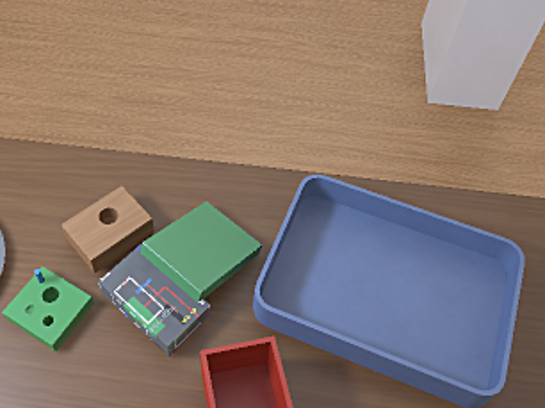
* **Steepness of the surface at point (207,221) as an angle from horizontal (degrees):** 17°
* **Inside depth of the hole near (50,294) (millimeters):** 17 mm
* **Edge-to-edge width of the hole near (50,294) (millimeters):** 18 mm
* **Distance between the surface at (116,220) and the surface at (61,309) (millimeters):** 124 mm
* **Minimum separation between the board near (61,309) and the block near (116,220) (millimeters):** 29 mm
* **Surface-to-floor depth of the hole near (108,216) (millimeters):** 19 mm
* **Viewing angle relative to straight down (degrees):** 33°
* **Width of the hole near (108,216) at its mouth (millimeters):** 22 mm
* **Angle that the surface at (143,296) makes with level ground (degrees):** 0°
